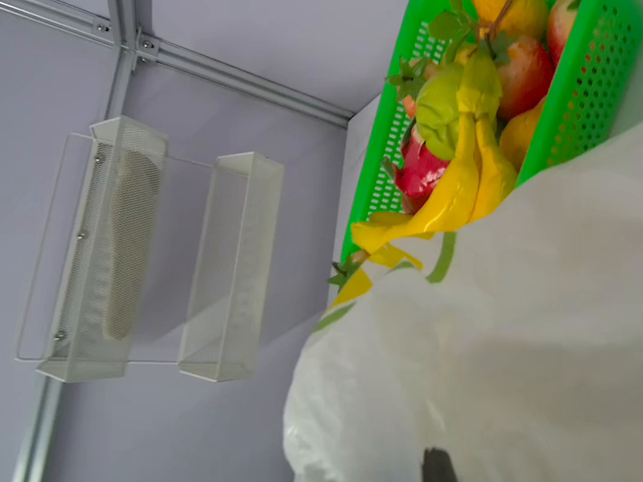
* **the spot at pixel (x=236, y=147) depth value:** 822 mm.
* **range delta the spot at pixel (x=338, y=202) minus the spot at pixel (x=106, y=314):** 253 mm.
* **nearer of the spot at pixel (x=189, y=230) and the spot at pixel (x=175, y=5):** The spot at pixel (x=175, y=5).
* **the spot at pixel (x=80, y=54) camera distance:** 759 mm.
* **spatial distance the spot at pixel (x=230, y=420) to the spot at pixel (x=106, y=314):** 283 mm.
* **the spot at pixel (x=230, y=420) camera range:** 775 mm.
